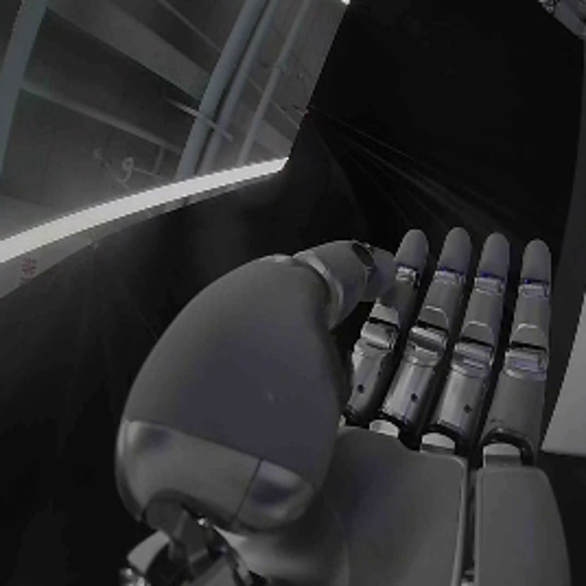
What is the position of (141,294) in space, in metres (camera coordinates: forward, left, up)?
(0.763, 0.421, -0.009)

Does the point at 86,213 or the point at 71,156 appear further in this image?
the point at 71,156

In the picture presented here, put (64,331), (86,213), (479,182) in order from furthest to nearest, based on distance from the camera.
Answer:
(86,213) → (479,182) → (64,331)

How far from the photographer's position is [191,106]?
2.25 m

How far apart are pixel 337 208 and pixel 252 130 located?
6.950ft

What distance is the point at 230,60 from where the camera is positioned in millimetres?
2084

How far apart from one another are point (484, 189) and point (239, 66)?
6.895ft

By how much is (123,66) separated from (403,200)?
2076 mm

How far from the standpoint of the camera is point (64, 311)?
0.62 meters

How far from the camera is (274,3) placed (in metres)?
2.03

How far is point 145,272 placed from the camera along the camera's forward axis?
0.82 m

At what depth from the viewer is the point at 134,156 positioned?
6.989ft

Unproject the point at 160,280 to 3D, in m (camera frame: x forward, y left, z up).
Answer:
(0.823, 0.388, 0.023)

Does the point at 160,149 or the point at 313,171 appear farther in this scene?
the point at 160,149

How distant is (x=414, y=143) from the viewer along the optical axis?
1081 millimetres

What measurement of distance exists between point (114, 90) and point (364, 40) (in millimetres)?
1775

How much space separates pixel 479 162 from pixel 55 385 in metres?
1.38

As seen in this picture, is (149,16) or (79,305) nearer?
(79,305)

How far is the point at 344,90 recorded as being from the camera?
1.27 m

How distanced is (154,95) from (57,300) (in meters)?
1.93

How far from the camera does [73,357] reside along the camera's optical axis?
55.9 cm

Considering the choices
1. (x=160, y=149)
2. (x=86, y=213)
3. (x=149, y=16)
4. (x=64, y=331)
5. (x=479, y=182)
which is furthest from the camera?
(x=160, y=149)

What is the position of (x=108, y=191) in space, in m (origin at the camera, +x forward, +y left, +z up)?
(2.137, 1.552, 0.642)
